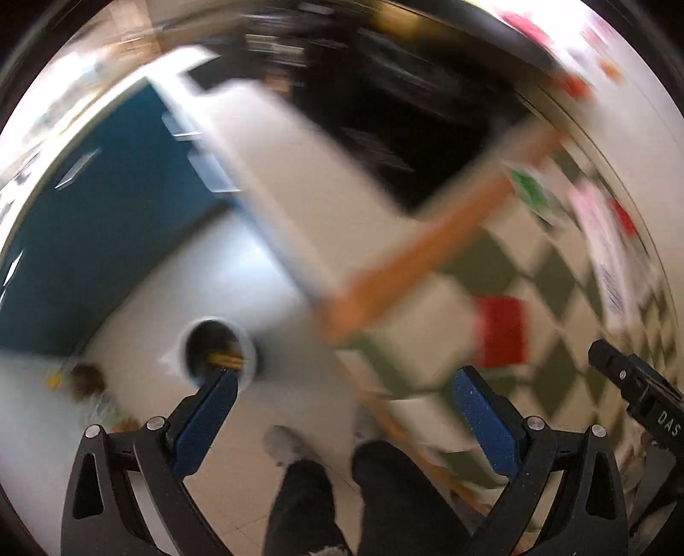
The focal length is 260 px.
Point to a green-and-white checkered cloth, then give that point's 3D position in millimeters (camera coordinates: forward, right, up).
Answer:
(551, 273), at (210, 222, 18)

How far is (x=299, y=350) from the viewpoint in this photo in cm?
87.7

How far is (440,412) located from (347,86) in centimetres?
35.7

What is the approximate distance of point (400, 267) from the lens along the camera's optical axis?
0.642ft

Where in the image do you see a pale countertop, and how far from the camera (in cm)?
[299, 171], 21.1 cm

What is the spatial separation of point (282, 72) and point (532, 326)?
16.40 inches

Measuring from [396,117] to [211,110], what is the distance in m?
0.22

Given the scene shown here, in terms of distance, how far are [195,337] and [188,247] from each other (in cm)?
45.6

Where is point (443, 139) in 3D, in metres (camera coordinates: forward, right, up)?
(0.232, 0.109, 0.165)

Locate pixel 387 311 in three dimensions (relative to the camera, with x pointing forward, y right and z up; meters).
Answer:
(0.187, 0.032, -0.015)

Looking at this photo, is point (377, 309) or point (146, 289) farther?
point (146, 289)

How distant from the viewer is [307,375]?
859mm

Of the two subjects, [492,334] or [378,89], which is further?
[378,89]

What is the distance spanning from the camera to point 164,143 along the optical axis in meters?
0.53

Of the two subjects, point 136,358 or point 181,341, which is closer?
point 181,341

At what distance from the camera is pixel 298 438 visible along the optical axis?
801 mm

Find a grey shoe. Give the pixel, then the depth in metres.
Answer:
[286, 445], 0.788 metres

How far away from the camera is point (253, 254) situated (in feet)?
3.10

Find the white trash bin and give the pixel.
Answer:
[252,355]

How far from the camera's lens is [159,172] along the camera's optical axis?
0.60m

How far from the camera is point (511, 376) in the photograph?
0.598 ft
